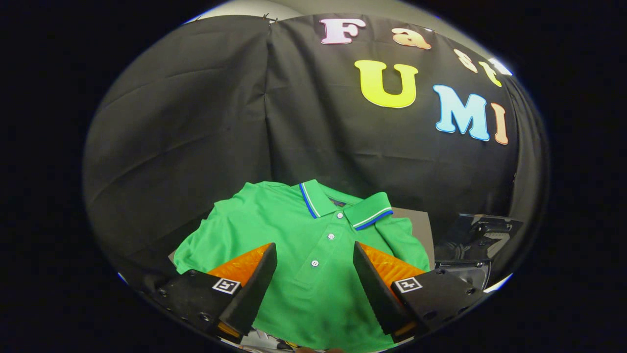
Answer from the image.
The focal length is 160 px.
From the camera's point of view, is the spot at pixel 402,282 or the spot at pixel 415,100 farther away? spot at pixel 415,100
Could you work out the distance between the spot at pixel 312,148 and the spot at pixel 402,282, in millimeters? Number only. 783
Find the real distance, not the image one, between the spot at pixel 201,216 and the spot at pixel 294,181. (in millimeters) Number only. 546
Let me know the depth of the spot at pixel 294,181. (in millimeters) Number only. 898
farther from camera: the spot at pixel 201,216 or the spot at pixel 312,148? spot at pixel 312,148
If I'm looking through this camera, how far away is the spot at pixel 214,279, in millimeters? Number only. 62
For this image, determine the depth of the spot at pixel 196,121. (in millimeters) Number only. 454
